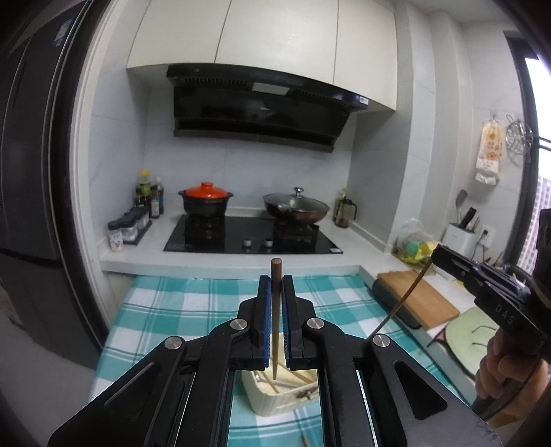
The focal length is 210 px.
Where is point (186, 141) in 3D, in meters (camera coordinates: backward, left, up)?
(-1.018, 0.474, 0.467)

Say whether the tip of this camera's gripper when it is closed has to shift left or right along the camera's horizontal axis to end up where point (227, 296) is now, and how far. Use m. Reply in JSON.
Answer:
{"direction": "left", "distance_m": 0.143}

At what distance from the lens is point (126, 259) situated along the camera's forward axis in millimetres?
612

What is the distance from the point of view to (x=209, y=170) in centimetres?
110.7

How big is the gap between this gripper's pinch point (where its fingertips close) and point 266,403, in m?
0.284

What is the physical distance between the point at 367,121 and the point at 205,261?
115.1 centimetres

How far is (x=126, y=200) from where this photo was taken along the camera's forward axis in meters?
0.811

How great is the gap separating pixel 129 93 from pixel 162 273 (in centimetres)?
77.4

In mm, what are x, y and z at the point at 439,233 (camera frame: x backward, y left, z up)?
(-799, -798, -28)

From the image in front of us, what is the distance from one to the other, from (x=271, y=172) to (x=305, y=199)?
315 millimetres

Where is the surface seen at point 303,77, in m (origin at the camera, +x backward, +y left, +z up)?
(-0.704, -0.122, 0.611)

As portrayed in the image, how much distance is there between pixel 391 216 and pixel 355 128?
2.080ft

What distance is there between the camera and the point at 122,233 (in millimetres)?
671

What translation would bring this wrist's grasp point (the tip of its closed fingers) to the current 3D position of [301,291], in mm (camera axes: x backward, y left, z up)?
(-571, -96, -184)

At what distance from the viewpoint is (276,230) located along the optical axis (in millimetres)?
1043

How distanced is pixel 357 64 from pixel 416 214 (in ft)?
2.600

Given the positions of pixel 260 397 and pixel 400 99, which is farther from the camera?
pixel 400 99

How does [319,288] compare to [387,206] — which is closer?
[319,288]

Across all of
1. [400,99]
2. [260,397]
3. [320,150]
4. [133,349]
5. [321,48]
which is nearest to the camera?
[260,397]

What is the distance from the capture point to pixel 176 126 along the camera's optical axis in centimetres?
88.5

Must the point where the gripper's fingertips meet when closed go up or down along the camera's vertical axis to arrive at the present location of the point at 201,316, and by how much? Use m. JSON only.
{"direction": "down", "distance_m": 0.210}

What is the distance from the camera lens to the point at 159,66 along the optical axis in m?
0.567

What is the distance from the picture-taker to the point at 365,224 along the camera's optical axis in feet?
3.679

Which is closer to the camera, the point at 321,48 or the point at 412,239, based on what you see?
the point at 321,48

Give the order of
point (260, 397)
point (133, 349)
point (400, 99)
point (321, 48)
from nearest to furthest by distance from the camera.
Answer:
point (260, 397)
point (133, 349)
point (321, 48)
point (400, 99)

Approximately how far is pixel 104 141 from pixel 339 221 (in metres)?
1.275

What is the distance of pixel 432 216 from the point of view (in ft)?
2.766
